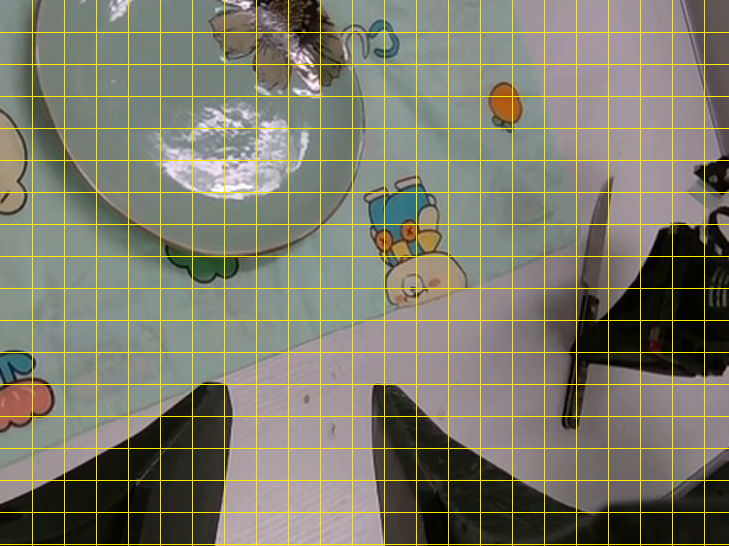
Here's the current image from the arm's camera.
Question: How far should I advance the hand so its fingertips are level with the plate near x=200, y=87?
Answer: 10.5 in

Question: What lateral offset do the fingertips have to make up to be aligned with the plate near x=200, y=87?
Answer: left: 2.6 in

